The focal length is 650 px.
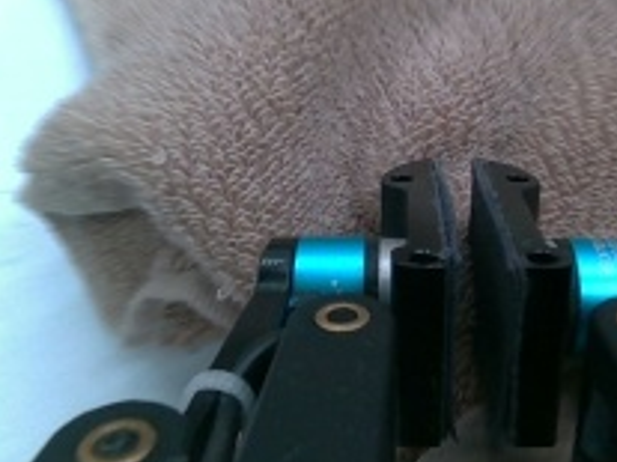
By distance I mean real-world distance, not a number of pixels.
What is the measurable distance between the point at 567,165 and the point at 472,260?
0.038m

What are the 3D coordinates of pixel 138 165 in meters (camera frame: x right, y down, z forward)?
(-0.026, -0.010, 0.103)

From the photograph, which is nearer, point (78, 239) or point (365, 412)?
point (365, 412)

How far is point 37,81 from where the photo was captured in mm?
176

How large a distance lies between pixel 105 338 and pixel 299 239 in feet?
0.214

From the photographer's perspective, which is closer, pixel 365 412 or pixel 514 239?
pixel 365 412

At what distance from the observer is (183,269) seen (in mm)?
111

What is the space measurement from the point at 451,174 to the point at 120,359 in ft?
0.237

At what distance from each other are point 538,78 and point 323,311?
3.42 inches

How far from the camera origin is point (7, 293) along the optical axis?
0.148 meters

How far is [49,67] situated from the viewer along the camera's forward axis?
17.8 cm

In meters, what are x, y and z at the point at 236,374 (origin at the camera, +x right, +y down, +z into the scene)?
(-0.007, 0.015, 0.072)

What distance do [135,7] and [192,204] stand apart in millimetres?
102

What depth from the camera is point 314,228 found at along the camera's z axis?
0.114m

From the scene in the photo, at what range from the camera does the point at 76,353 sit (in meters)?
0.140

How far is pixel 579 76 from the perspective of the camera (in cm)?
13.2

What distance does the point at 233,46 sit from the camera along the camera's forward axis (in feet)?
0.400

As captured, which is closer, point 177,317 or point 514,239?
point 514,239

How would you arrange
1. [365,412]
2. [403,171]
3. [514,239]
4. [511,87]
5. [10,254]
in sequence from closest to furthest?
[365,412] → [514,239] → [403,171] → [511,87] → [10,254]

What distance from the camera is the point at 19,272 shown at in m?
0.150

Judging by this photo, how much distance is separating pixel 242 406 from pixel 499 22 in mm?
111

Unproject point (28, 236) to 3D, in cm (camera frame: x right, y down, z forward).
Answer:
(-6.2, 0.1, 15.4)

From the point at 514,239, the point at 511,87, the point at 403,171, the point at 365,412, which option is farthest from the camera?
the point at 511,87
